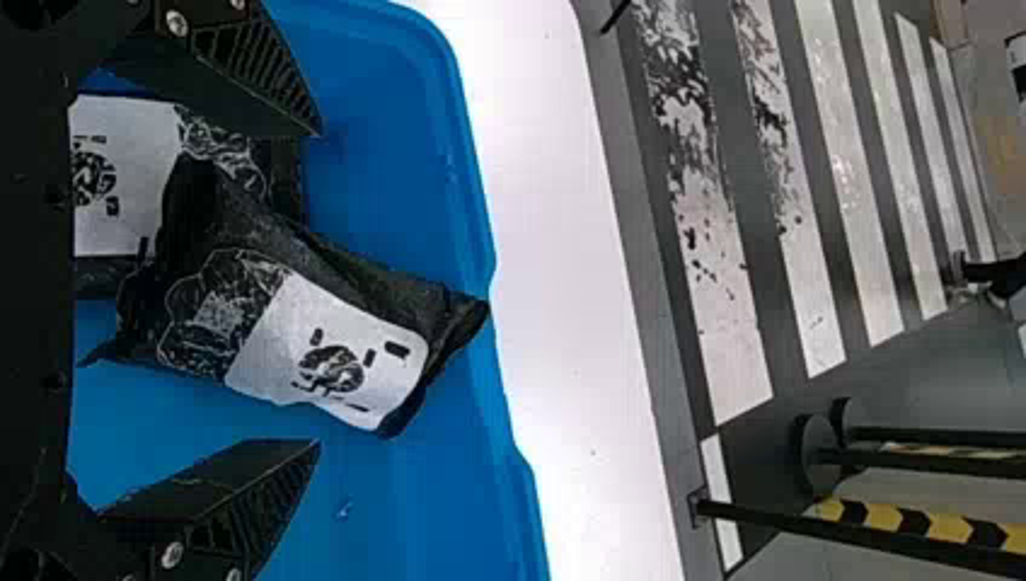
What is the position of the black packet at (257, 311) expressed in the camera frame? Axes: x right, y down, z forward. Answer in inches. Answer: (-3.7, 0.3, 7.5)
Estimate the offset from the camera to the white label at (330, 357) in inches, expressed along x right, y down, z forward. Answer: (-2.8, 1.0, 8.0)
